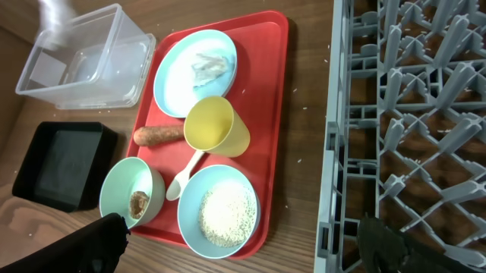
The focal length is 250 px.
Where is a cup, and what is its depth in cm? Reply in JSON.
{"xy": [216, 133], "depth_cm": 37.6}
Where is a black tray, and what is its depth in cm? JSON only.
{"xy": [64, 167], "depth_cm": 57.1}
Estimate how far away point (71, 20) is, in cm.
57.7
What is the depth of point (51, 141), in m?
0.630
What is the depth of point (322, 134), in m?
0.341
